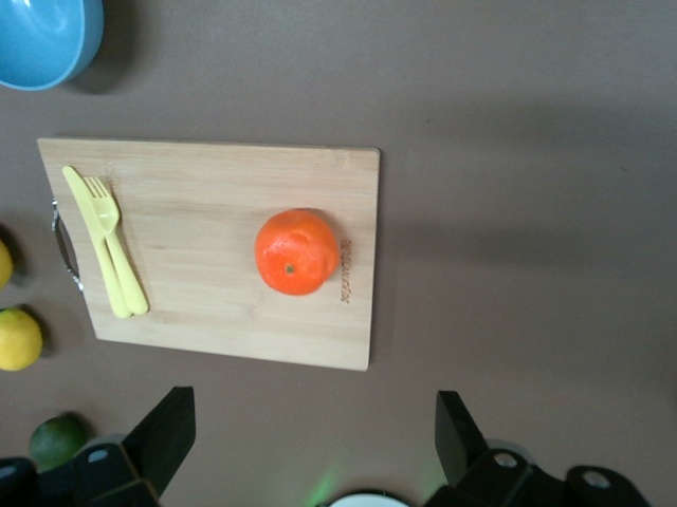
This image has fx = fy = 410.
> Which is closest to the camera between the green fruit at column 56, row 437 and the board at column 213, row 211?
the board
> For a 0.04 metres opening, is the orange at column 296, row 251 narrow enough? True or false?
false
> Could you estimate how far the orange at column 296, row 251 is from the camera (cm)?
approximately 34.4 centimetres
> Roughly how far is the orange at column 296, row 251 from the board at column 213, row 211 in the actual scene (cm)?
approximately 11.0 centimetres
